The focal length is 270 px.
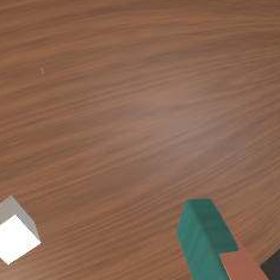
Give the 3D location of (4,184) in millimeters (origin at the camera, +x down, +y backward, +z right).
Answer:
(18, -96, -54)

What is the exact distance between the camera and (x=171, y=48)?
0.122 metres

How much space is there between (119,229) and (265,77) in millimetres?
133

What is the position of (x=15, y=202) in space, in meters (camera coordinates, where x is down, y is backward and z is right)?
(0.026, -0.099, -0.050)

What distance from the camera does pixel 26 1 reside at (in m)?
0.085

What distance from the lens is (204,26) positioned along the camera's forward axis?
13.0 centimetres

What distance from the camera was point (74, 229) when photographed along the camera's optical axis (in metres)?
0.118

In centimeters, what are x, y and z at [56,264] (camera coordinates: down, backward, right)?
(6.2, -11.8, -3.9)

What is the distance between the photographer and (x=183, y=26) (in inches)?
4.83

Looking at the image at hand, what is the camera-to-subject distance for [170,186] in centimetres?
14.2

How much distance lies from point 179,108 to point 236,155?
0.060m

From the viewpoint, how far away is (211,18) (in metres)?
0.131

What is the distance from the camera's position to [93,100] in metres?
0.108

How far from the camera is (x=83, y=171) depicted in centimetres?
11.4
